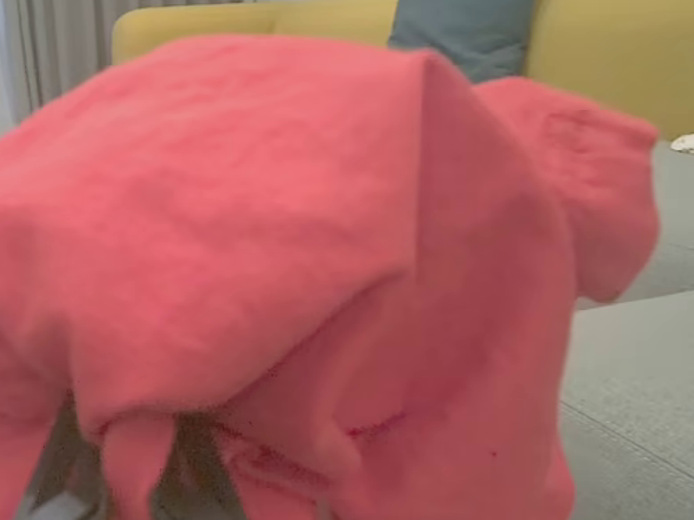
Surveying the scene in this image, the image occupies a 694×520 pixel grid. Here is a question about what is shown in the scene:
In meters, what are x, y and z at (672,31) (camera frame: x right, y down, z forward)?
(0.625, -0.451, 1.608)

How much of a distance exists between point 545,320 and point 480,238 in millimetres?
16

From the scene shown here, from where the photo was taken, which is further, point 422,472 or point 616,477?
point 616,477

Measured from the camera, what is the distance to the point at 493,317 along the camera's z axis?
109mm

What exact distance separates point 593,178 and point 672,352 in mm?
526

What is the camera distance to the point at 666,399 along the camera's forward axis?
54.0 centimetres

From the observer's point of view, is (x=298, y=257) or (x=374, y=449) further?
(x=374, y=449)

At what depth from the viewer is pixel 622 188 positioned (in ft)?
0.39

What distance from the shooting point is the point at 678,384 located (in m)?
0.55

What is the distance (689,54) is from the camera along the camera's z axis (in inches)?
62.33

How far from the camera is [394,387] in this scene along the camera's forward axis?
0.348 ft

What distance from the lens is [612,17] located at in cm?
171.7

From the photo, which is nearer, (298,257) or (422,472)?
(298,257)

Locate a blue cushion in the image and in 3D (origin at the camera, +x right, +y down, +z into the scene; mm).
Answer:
(466, 2), at (281, -646, 1917)

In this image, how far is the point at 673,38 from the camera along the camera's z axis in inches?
63.33

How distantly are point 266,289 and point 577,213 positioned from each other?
53 millimetres

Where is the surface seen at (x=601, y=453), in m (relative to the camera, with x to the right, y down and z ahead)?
(0.172, 0.137, 0.529)
